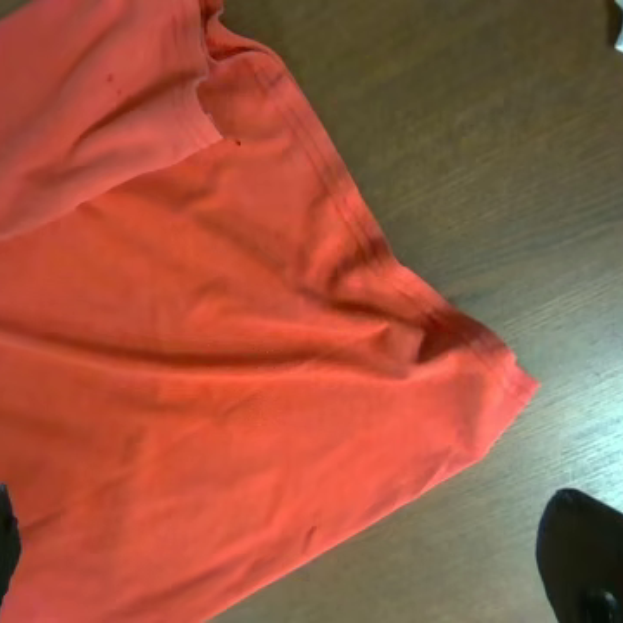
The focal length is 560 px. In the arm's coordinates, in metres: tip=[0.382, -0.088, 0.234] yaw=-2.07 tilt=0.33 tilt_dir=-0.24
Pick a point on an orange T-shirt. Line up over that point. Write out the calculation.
Orange T-shirt: at (77, 301)
Spot straight below the gripper: (316, 325)
Offset right in the image ≈ -0.149 m
Offset up in the image ≈ 0.014 m
Image right, in the arm's axes = (cos(yaw), sin(yaw)) = (cos(-2.07), sin(-2.07)) = (-0.479, -0.878)
Image up, in the arm's axes = (-sin(yaw), cos(yaw)) = (0.878, -0.479)
Move = offset right · image right + offset up · image up = -0.149 · (-0.479, -0.878) + 0.014 · (0.878, -0.479) = (0.084, 0.124) m
New position = tip + move = (0.382, -0.088) + (0.084, 0.124) = (0.466, 0.036) m
Distance to move = √(0.084² + 0.124²) = 0.150 m
Lined up to begin with (within 0.02 m)? 0.150 ≥ 0.02, so no
